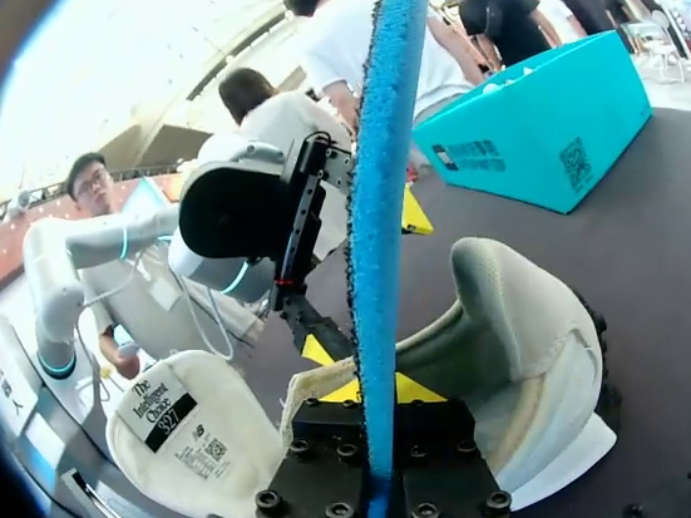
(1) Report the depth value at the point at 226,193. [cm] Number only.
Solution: 16.2
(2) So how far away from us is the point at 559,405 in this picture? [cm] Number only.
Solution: 5.3
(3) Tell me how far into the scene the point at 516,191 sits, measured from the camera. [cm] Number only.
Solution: 27.0
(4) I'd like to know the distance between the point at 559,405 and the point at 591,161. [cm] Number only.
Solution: 26.6
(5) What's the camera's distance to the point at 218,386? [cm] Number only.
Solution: 10.1
